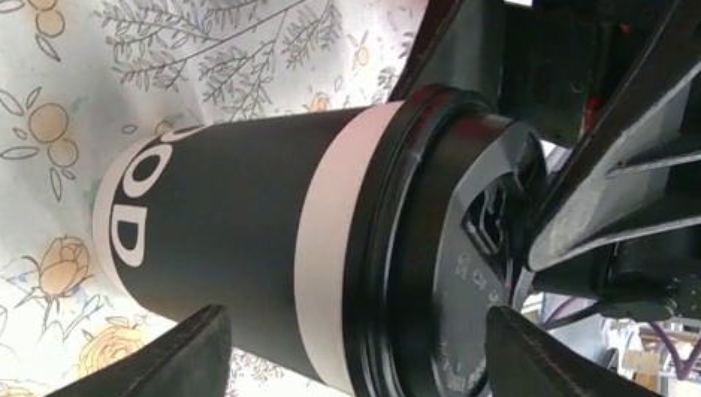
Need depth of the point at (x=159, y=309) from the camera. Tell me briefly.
202 mm, roughly.
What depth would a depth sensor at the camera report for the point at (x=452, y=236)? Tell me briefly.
About 144 mm.
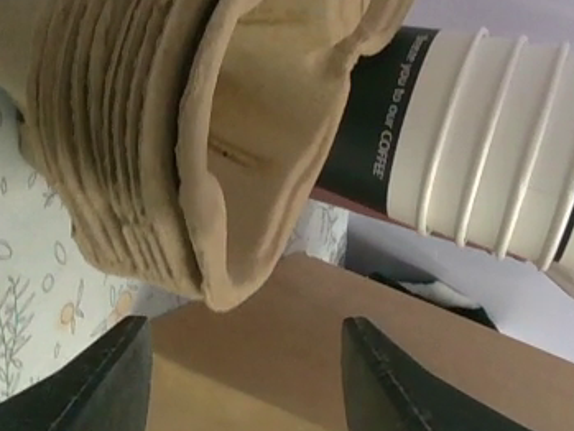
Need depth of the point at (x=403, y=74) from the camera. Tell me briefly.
276 mm, roughly.
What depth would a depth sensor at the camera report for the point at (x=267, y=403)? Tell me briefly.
About 296 mm.
